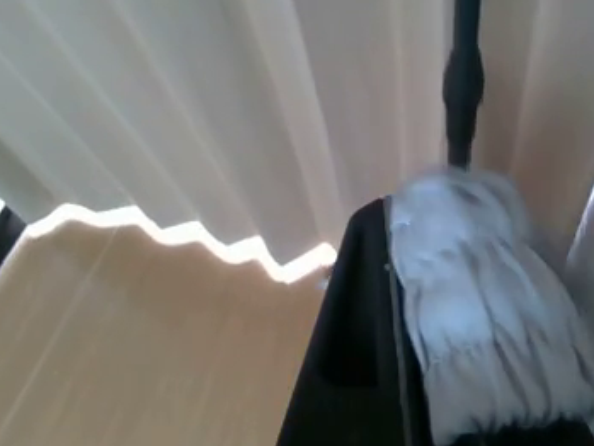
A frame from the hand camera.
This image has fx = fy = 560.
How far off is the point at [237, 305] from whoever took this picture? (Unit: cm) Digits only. 132
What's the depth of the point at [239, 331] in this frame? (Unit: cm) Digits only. 129
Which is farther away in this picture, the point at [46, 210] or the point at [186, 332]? point at [46, 210]
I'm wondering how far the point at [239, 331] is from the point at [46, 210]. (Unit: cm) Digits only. 66
